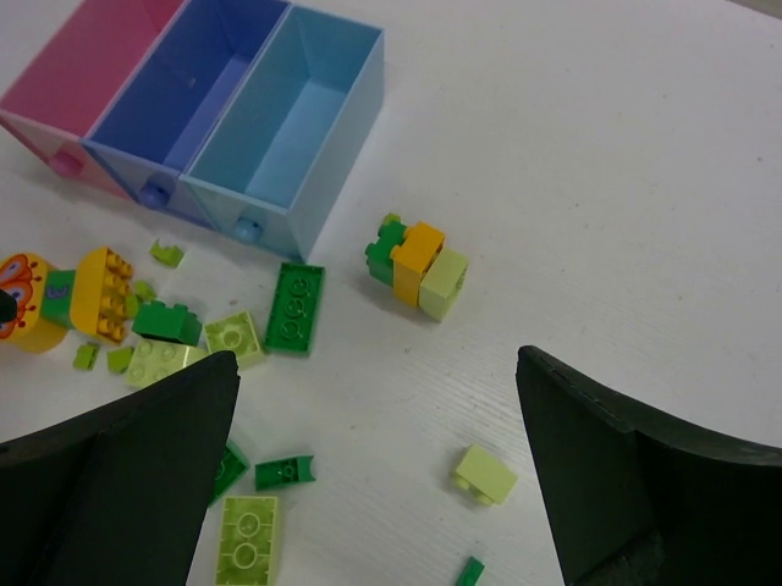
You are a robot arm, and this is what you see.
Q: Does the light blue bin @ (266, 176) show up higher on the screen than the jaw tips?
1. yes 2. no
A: 1.
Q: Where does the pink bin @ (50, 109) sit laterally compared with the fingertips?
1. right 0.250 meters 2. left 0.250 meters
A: 2.
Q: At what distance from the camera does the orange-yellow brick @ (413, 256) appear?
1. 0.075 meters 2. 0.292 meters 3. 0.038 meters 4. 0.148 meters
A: 2.
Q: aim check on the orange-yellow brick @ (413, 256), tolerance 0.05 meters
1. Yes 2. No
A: 2.
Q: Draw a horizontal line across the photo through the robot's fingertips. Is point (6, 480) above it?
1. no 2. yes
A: 1.
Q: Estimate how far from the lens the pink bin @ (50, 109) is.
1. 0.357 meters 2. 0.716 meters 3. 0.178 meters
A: 1.
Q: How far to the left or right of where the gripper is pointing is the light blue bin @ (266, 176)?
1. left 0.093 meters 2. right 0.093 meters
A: 1.
